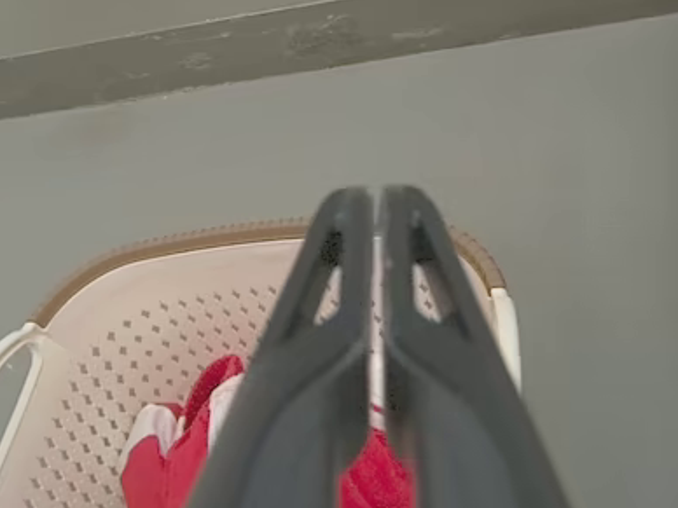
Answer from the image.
Looking through the camera, the spot at (210, 60) is about 81.7 cm away.
The distance from the spot at (418, 152) to the spot at (614, 37) is 20.1 cm.
The spot at (614, 37) lies at roughly 71.8 cm from the camera.
